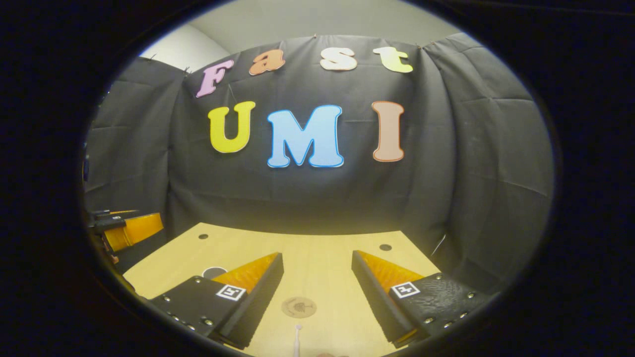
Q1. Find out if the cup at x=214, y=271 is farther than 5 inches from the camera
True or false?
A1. true

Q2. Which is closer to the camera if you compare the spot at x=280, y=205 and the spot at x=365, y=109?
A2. the spot at x=365, y=109

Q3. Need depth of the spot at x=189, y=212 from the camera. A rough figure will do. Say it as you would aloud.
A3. thirty-one inches

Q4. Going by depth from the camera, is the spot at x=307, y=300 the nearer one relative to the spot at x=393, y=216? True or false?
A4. true

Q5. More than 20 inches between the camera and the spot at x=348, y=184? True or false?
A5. true

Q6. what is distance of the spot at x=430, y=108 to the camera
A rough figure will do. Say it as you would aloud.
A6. twenty-three inches

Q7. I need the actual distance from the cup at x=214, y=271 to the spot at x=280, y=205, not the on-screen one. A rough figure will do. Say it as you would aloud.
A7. twenty inches

